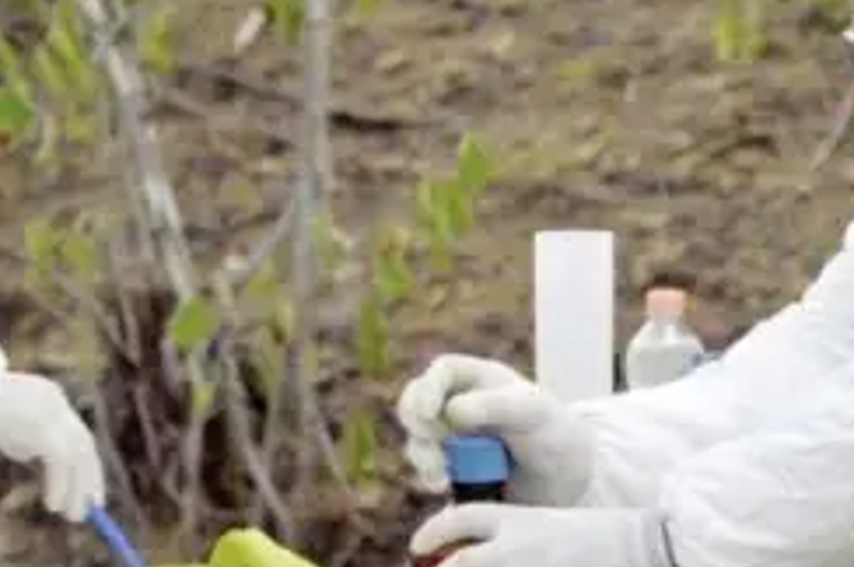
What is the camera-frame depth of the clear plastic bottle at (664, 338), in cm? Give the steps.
Edges: (660, 284), (660, 385)
Physical size parallel to the image plane ≈ 9.2 cm
Size in pixels = 385 - 284 = 101 px
Focal length ≈ 6730 px
Depth = focal length · physical size / size in pixels = 6730 · 9.2 / 101 = 613.0 cm
